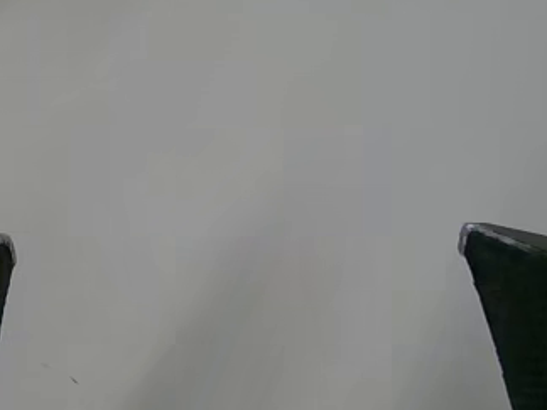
[request] What's the depth of point (218, 289) in this frame?
[reply] about 17.2 cm
[request] distance from camera to point (304, 326)?
[reply] about 16.6 cm
[request] does point (222, 252) exceed 10 cm in distance from the camera
Yes or no?
[reply] yes
[request] Straight-line distance, point (222, 252) to point (235, 296)?
[reply] about 1.4 cm
